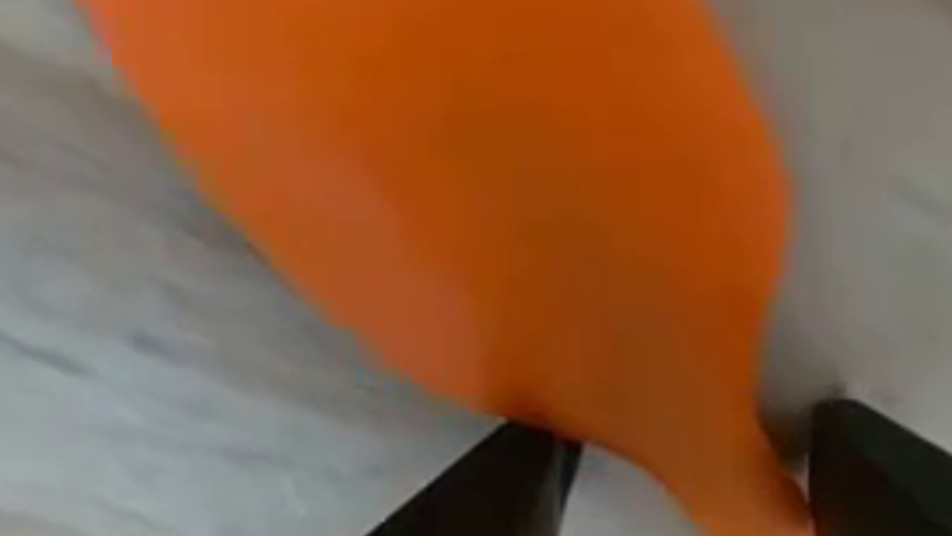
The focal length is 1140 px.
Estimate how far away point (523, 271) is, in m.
0.092
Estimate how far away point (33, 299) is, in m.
0.091
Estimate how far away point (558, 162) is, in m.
0.086
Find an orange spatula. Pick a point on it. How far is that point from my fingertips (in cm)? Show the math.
Where the fingertips would meet: pixel (667, 436), depth ≈ 11.0 cm
Orange spatula: pixel (393, 1), depth ≈ 7.8 cm
Ahead = object depth - fingertip depth = 7.8 - 11.0 = -3.2 cm
Right of the fingertips ≈ -2.2 cm
Down from the fingertips ≈ -3.5 cm
Distance = √(ahead² + right² + down²) = √((-3.2)² + (-2.2)² + (-3.5)²) = 5.2 cm
